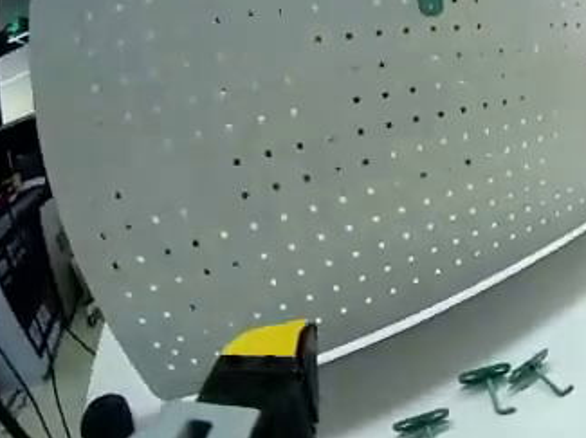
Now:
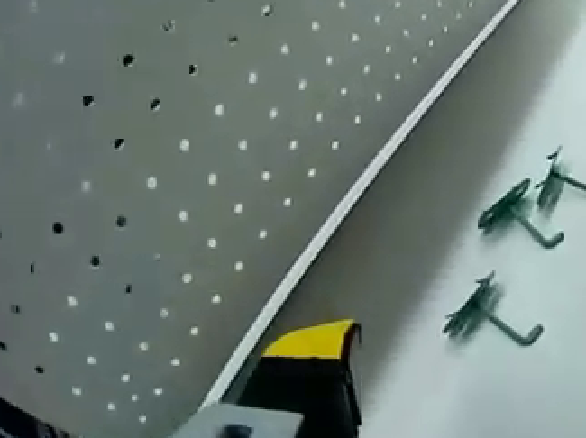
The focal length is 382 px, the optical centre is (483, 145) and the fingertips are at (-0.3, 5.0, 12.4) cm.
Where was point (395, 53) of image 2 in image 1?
[458, 223]
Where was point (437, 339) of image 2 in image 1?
[389, 433]
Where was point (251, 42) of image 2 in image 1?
[350, 177]
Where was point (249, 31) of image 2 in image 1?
[350, 169]
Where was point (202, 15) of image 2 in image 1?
[323, 148]
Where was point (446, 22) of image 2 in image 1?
[512, 213]
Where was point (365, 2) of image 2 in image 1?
[443, 177]
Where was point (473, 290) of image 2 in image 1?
[425, 412]
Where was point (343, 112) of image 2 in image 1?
[400, 251]
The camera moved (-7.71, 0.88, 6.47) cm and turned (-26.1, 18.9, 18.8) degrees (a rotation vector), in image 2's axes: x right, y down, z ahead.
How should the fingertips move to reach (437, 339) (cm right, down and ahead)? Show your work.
Match in image 1: (389, 433)
Lens distortion: too large to triangulate
Depth by eye ~ 19.3 cm
Right of the camera ~ -2.6 cm
Down from the camera ~ 10.8 cm
Offset = (right, down, depth) - fingertips = (-2.6, 10.8, 19.3) - (-0.3, 5.0, 12.4) = (-2.3, 5.8, 6.9) cm
Between the fingers? no
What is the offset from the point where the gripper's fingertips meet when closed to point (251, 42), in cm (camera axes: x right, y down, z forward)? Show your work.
Match in image 1: (350, 177)
Lens distortion: too large to triangulate
Depth by eye ~ 16.7 cm
Right of the camera ~ -12.0 cm
Down from the camera ~ -5.4 cm
Offset = (right, down, depth) - fingertips = (-12.0, -5.4, 16.7) - (-0.3, 5.0, 12.4) = (-11.7, -10.4, 4.3) cm
Between the fingers? no
